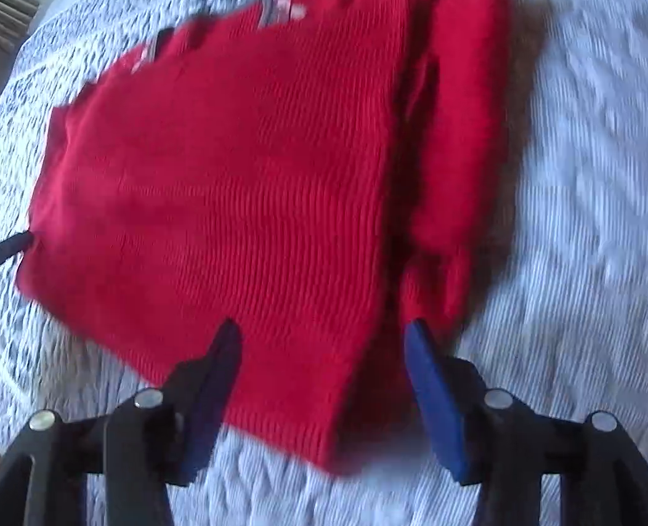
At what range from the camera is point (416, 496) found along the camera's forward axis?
0.14m

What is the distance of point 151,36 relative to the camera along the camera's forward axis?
336 mm

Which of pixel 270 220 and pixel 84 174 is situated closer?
pixel 270 220

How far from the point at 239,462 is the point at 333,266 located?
0.11 metres

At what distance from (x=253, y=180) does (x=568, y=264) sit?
15.6cm

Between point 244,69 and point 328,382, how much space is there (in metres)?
0.20

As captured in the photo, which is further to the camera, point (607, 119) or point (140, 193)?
point (140, 193)

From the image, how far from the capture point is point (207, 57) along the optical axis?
26.4 cm

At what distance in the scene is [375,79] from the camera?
176 millimetres

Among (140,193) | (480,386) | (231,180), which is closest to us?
(480,386)

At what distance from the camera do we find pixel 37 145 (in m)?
0.41

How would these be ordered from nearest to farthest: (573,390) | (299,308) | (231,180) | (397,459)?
(573,390), (397,459), (299,308), (231,180)

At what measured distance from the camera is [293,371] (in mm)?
168

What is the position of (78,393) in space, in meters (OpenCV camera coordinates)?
(-0.211, 0.117, 0.265)

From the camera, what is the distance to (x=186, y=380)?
87 millimetres

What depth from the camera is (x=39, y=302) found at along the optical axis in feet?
0.99

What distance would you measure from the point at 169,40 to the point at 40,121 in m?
0.30

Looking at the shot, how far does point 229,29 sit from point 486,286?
0.910 feet

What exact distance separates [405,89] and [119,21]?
0.46 m

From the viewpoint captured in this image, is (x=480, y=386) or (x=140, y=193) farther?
(x=140, y=193)

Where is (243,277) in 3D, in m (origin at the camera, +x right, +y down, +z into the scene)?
(-0.040, 0.007, 0.186)

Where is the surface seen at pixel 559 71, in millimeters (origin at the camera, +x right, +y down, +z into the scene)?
(110, -87, 135)

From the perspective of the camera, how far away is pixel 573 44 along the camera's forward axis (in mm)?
132
